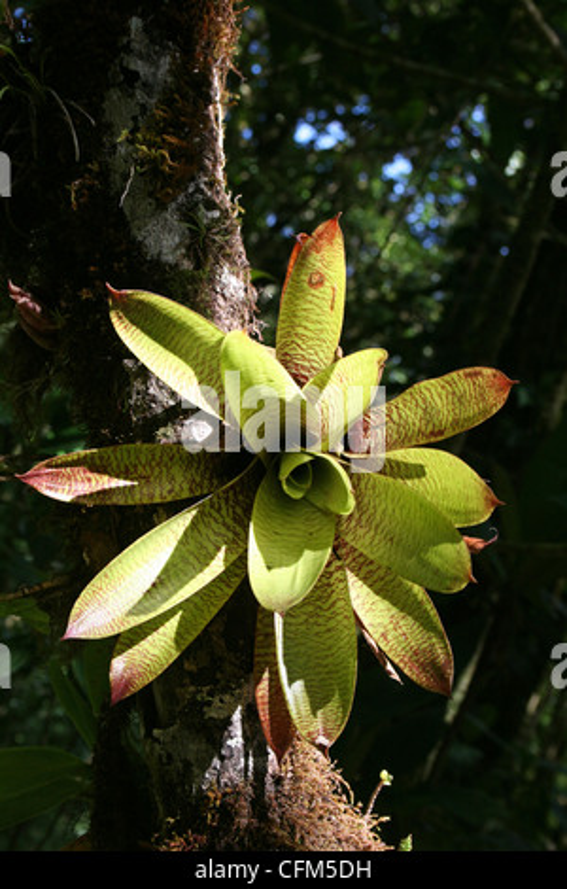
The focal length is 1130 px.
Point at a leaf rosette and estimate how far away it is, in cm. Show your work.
Pixel: (288, 502)
Edges: (284, 751), (299, 237)
Size in pixels = √((299 − 284)² + (751 − 237)²) = 514 px
True size ≈ 47.1 cm
Depth = focal length × true size / size in pixels = 1130 × 47.1 / 514 = 103.5 cm
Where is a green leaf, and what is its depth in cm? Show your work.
Pixel: (129, 475)
Edges: (19, 479), (227, 470)
Size in pixels = √((227 − 19)² + (479 − 470)²) = 208 px
True size ≈ 19.0 cm
Depth = focal length × true size / size in pixels = 1130 × 19.0 / 208 = 103.2 cm
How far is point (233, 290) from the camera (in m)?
1.16
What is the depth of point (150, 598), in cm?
98.2
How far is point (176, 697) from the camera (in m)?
1.05
